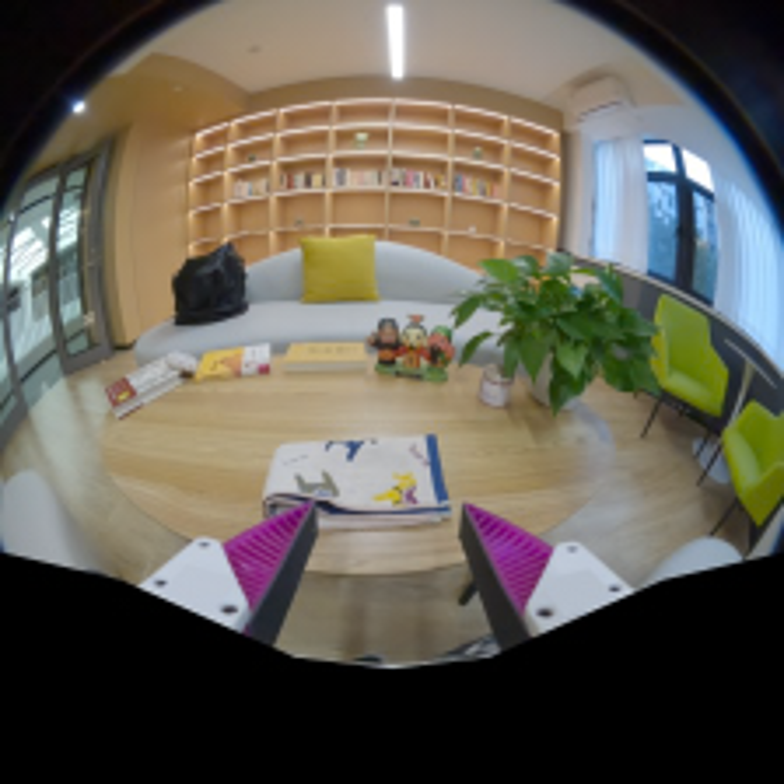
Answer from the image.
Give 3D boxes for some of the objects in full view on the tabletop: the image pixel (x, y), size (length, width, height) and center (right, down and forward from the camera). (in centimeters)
1. folded white cloth: [365, 481], [24.3, 13.1, 3.6], [-4.9, 12.4, 40.8] cm

